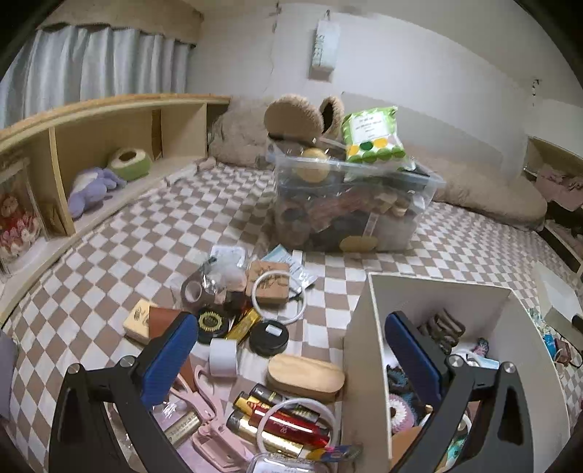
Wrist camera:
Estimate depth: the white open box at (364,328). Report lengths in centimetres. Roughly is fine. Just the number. 20
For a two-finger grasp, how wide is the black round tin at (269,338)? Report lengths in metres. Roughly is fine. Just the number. 0.05
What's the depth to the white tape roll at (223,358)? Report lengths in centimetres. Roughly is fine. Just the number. 20
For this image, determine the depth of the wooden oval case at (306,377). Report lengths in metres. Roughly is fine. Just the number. 0.22
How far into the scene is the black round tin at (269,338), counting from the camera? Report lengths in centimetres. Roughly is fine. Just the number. 26
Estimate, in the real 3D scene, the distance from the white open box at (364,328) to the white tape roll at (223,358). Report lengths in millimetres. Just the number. 146
